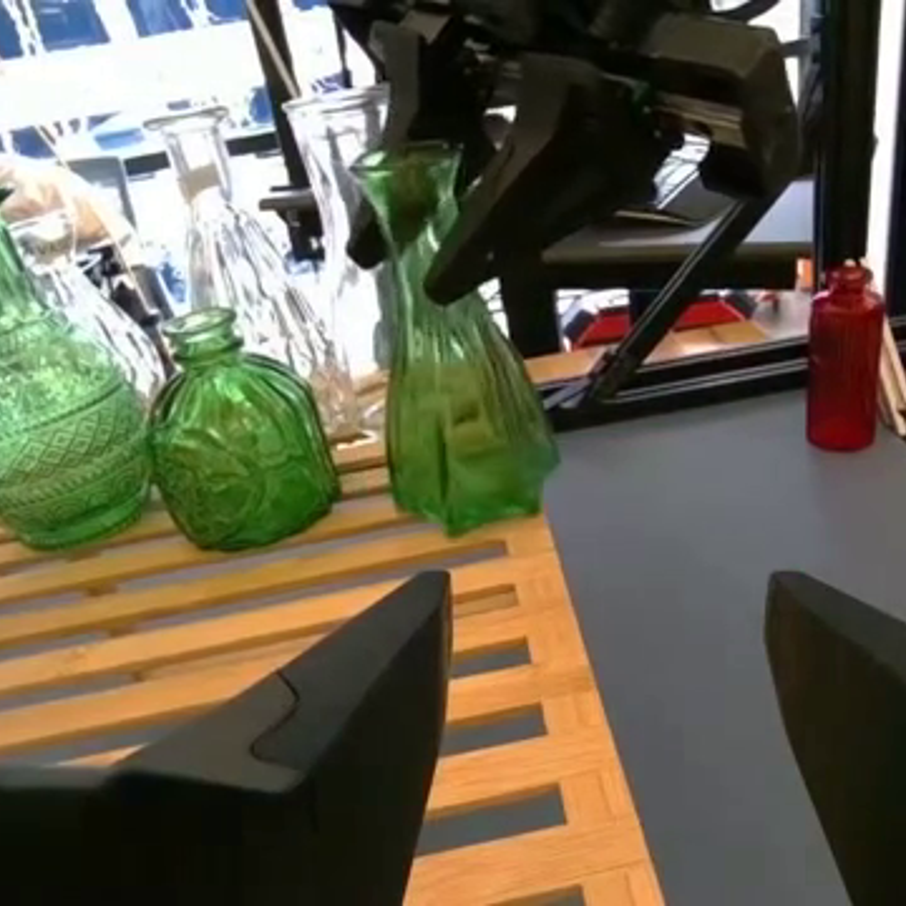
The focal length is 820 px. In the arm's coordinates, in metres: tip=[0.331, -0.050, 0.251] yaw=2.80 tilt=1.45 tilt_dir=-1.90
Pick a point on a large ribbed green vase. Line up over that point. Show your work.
Large ribbed green vase: at (3, 378)
Spot straight below the gripper: below the picture
Offset right in the picture ≈ -0.202 m
Offset up in the picture ≈ 0.181 m
Picture right, in the arm's axes = (cos(yaw), sin(yaw)) = (cos(2.80), sin(2.80)) = (-0.942, 0.335)
Picture up, in the arm's axes = (-sin(yaw), cos(yaw)) = (-0.335, -0.942)
Move = offset right × picture right + offset up × picture up = -0.202 × (-0.942, 0.335) + 0.181 × (-0.335, -0.942) = (0.130, -0.238) m
Target = tip + move = (0.331, -0.050) + (0.130, -0.238) = (0.461, -0.288) m
Distance to move = √(0.130² + (-0.238)²) = 0.271 m
Lined up before the move (within 0.02 m)? 0.271 ≥ 0.02, so no
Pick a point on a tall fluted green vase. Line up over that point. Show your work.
Tall fluted green vase: at (449, 353)
Spot straight below the gripper: below the picture
Offset right in the picture ≈ -0.041 m
Offset up in the picture ≈ 0.169 m
Picture right, in the arm's axes = (cos(yaw), sin(yaw)) = (cos(2.80), sin(2.80)) = (-0.942, 0.335)
Picture up, in the arm's axes = (-sin(yaw), cos(yaw)) = (-0.335, -0.942)
Move = offset right × picture right + offset up × picture up = -0.041 × (-0.942, 0.335) + 0.169 × (-0.335, -0.942) = (-0.018, -0.173) m
Target = tip + move = (0.331, -0.050) + (-0.018, -0.173) = (0.313, -0.223) m
Distance to move = √((-0.018)² + (-0.173)²) = 0.174 m
Lined up before the move (within 0.02 m)? 0.174 ≥ 0.02, so no
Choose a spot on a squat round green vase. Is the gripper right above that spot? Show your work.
Squat round green vase: at (232, 441)
Spot straight below the gripper: below the picture
Offset right in the picture ≈ -0.123 m
Offset up in the picture ≈ 0.171 m
Picture right, in the arm's axes = (cos(yaw), sin(yaw)) = (cos(2.80), sin(2.80)) = (-0.942, 0.335)
Picture up, in the arm's axes = (-sin(yaw), cos(yaw)) = (-0.335, -0.942)
Move = offset right × picture right + offset up × picture up = -0.123 × (-0.942, 0.335) + 0.171 × (-0.335, -0.942) = (0.059, -0.202) m
Target = tip + move = (0.331, -0.050) + (0.059, -0.202) = (0.390, -0.252) m
Distance to move = √(0.059² + (-0.202)²) = 0.210 m
Lined up (within 0.02 m)? 0.210 ≥ 0.02, so no
